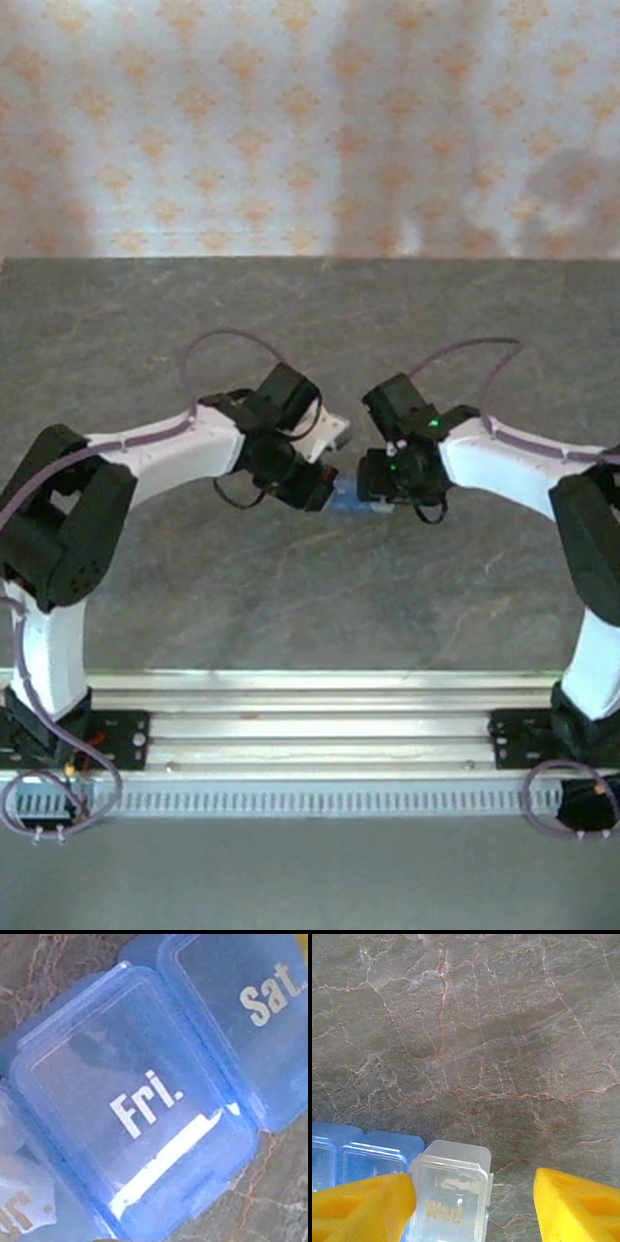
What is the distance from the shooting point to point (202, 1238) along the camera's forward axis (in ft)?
0.430

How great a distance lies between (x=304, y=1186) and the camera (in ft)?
0.462

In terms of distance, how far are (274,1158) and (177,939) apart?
0.060 m

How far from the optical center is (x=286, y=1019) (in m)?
0.104

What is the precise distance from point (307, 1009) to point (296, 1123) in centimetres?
3.9

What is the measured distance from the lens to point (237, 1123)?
0.103 m

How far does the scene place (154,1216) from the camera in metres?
0.099

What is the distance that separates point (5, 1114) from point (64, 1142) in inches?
0.40

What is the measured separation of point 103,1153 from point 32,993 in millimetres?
33

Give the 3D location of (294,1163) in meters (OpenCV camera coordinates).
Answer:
(0.030, 0.016, 0.139)

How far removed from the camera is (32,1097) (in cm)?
8.9

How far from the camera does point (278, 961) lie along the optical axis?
102mm

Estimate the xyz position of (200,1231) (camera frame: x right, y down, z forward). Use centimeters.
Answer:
(0.9, 2.9, 13.1)

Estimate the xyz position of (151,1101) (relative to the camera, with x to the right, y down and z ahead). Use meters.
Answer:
(-0.001, 0.002, 0.097)

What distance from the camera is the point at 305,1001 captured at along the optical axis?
105mm

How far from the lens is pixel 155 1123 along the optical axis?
97 millimetres
